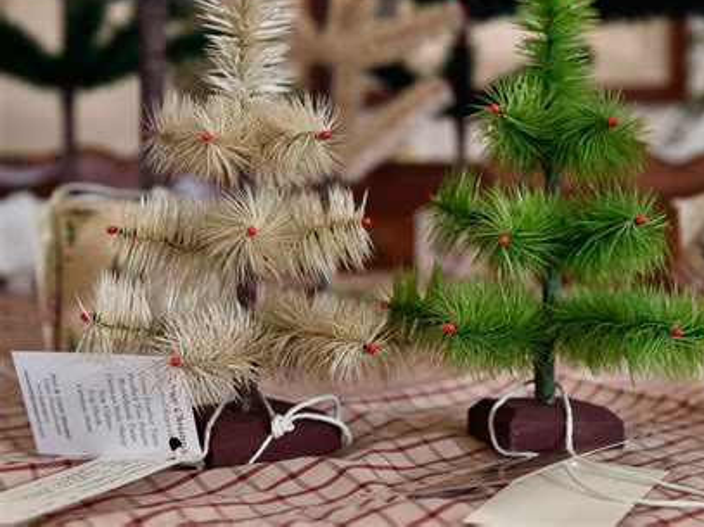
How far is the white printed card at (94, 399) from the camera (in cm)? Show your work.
Endpoints: (23, 404), (190, 404)
Physical span ≈ 9.4 cm
Span in pixels = 190 - 23 = 167 px
Focal length ≈ 1040 px
Depth = focal length × physical span / span in pixels = 1040 × 9.4 / 167 = 58.5 cm
